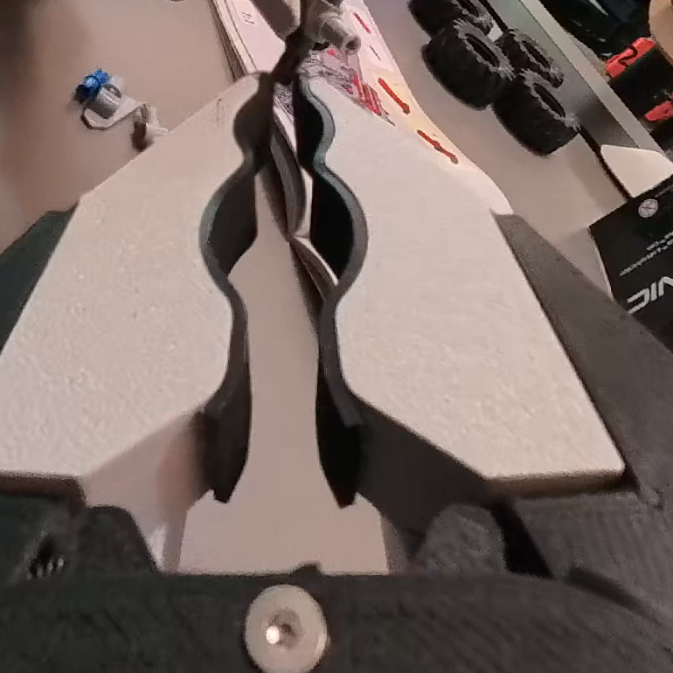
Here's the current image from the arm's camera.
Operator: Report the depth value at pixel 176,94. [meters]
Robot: 0.240 meters
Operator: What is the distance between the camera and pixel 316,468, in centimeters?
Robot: 20.6 centimeters
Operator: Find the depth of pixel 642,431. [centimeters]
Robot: 7.5 centimeters
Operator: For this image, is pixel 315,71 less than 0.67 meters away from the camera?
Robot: yes
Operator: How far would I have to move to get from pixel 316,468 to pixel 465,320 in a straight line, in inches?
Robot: 5.1 inches
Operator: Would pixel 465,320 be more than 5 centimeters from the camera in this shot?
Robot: yes
